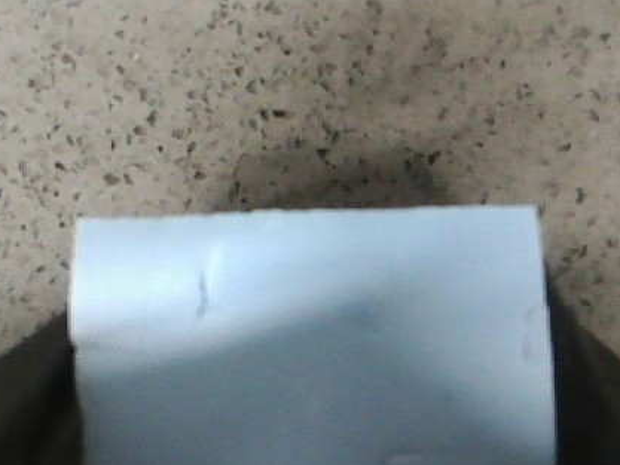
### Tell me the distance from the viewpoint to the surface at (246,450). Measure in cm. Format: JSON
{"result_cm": 9.1}

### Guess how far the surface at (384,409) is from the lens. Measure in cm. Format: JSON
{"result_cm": 9.0}

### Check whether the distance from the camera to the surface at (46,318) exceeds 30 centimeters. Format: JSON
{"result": false}

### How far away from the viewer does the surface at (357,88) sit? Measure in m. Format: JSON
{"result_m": 0.150}

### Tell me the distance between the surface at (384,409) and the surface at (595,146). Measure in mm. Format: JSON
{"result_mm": 84}

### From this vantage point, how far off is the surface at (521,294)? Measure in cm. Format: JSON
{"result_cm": 8.9}

